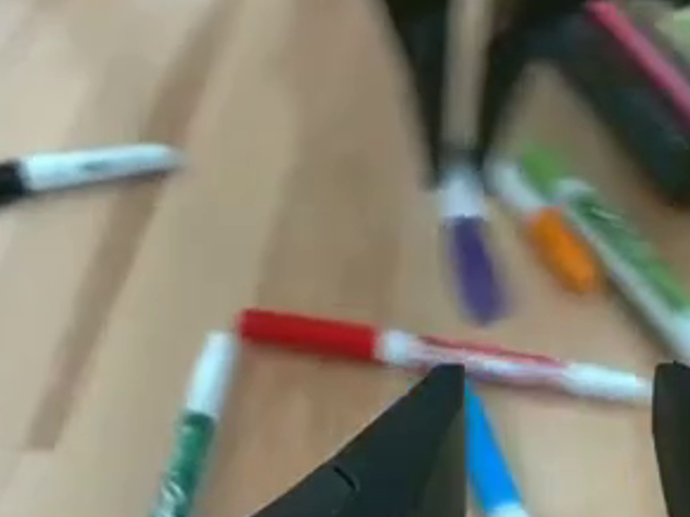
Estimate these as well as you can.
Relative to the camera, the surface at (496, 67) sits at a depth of 239 millimetres.
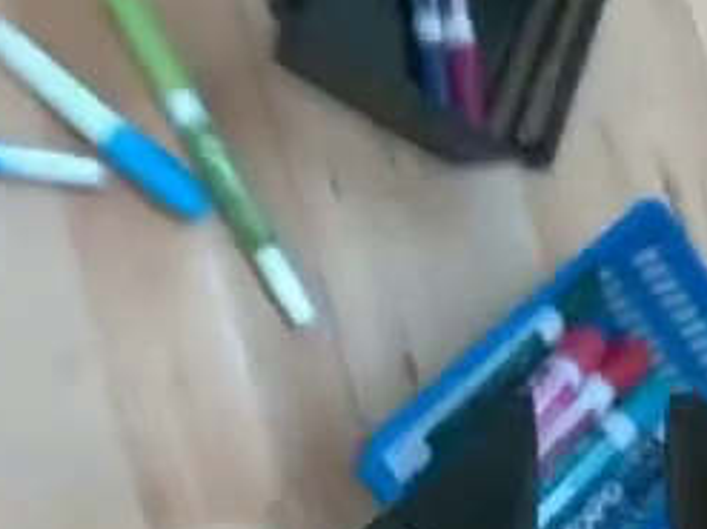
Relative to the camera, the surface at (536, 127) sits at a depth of 339 millimetres.
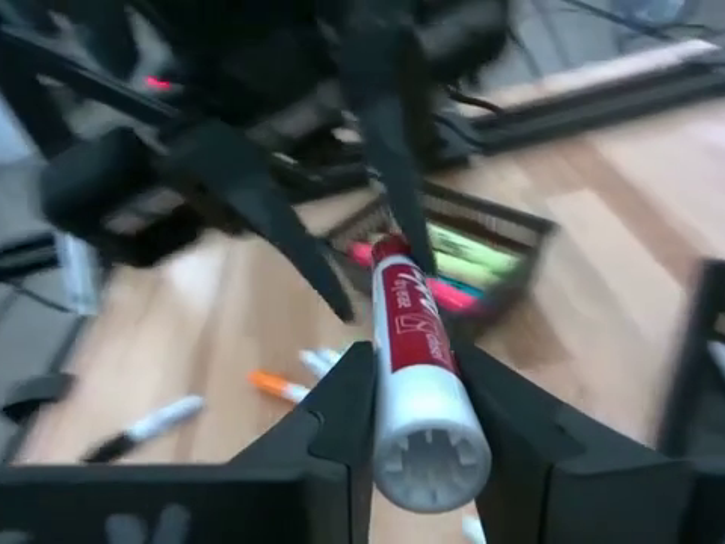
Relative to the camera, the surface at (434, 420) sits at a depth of 72 millimetres.
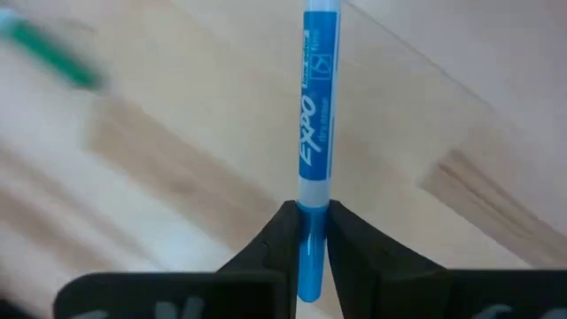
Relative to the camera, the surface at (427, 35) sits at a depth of 114 millimetres.
